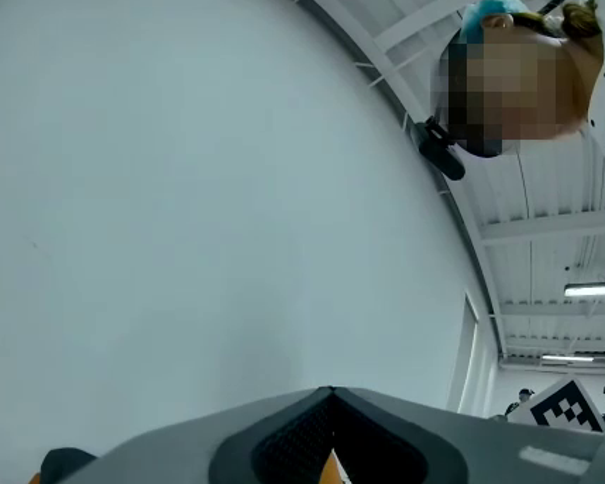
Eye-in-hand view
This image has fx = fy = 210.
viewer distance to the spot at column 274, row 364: 536 mm.
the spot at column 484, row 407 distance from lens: 2499 mm.
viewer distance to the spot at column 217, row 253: 531 mm.
